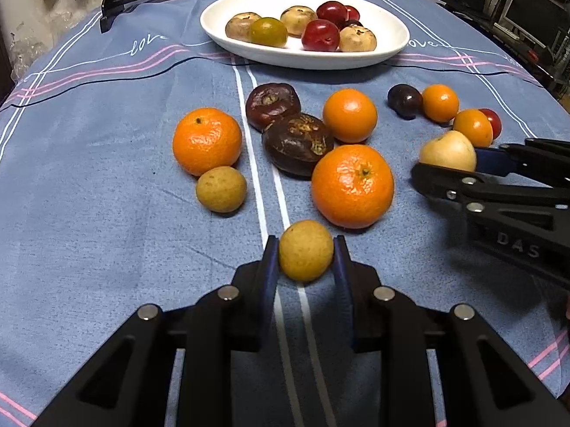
Hey, can you tell me if the small tan longan-like fruit at column 305, row 249 is wider than 10 mm?
Answer: Yes
Seen from the wrist camera, is moving the big orange at column 352, row 186 toward the white plate at column 235, row 8 a move to the right or to the left?
Answer: Left
Benchmarked against the small tan longan-like fruit at column 305, row 249, is the white plate at column 235, row 8 farther or closer from the viewer's standpoint?
Answer: Farther
